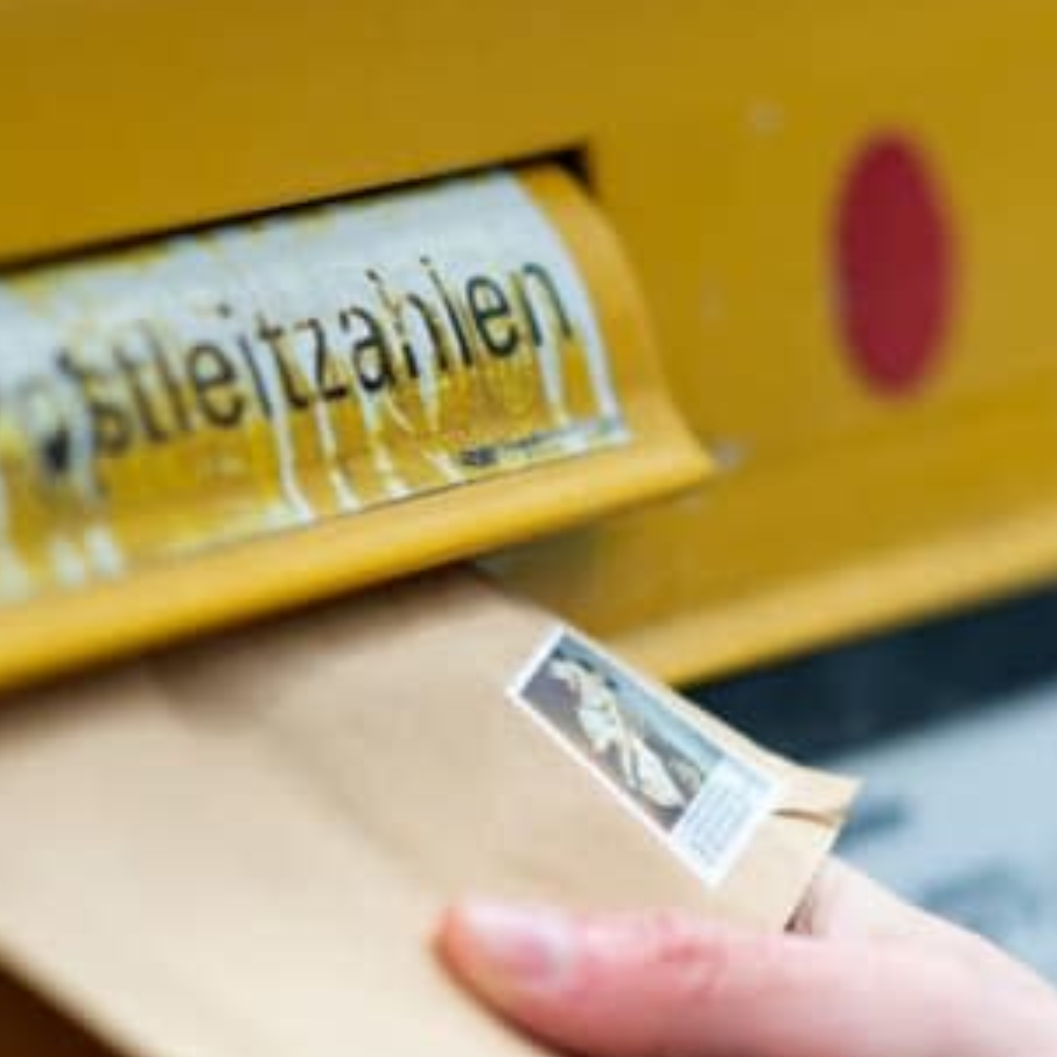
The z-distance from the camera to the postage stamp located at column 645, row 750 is 32.5 inches.
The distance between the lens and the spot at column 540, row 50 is 34.8 inches.
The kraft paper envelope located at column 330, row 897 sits 30.4 inches from the camera.
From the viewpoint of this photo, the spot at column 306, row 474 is 32.1 inches away.
